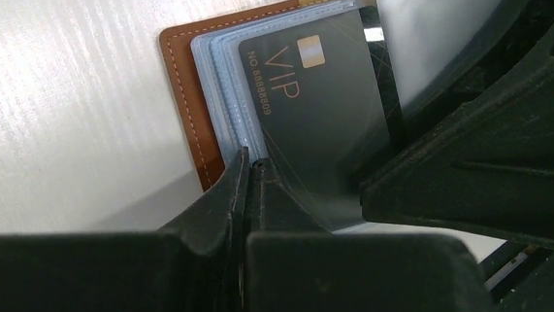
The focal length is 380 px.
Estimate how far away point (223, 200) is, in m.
0.096
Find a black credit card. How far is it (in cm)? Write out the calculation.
Location: (309, 71)
Edge pixels: (305, 23), (358, 216)
Apparent size = √((358 - 305)² + (216 - 23)²) = 200 px
True size ≈ 8.1 cm
Distance = focal length × true size / apparent size = 380 × 8.1 / 200 = 15.4 cm
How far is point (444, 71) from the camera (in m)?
0.155
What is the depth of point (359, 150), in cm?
15.3
